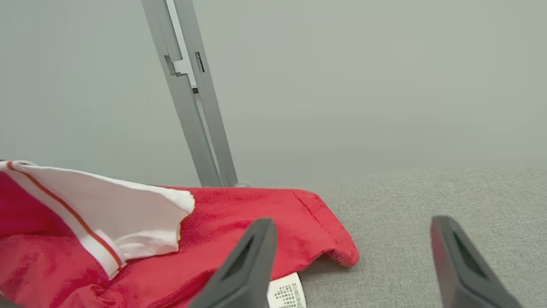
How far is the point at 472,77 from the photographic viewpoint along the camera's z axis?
0.707m

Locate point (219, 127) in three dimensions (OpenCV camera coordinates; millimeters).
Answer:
(-102, -49, 795)

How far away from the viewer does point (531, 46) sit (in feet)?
2.213

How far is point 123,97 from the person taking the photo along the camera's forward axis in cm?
78.7

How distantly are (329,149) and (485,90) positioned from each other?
0.328 m

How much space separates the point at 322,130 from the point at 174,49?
0.305 metres

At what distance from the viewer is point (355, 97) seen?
2.445 ft

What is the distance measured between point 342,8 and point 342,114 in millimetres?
188

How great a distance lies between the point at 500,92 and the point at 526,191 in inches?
16.74

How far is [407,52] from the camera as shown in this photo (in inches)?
27.75

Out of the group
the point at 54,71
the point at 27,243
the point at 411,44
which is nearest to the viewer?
the point at 27,243

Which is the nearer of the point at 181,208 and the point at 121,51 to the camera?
the point at 181,208

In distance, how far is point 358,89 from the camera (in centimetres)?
73.8

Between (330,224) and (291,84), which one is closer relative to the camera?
(330,224)

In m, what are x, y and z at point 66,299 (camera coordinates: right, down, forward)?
(-0.148, 0.105, 0.293)

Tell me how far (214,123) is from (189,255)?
0.491m

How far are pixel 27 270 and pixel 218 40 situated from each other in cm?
51.9

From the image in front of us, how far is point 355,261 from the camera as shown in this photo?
0.295 m

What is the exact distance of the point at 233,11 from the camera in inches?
28.12

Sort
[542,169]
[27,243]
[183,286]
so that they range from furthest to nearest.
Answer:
[542,169]
[27,243]
[183,286]

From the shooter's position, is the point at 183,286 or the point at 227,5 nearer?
the point at 183,286

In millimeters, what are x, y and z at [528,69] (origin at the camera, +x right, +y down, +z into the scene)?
(489, -166, 690)

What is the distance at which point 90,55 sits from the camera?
76.4 centimetres
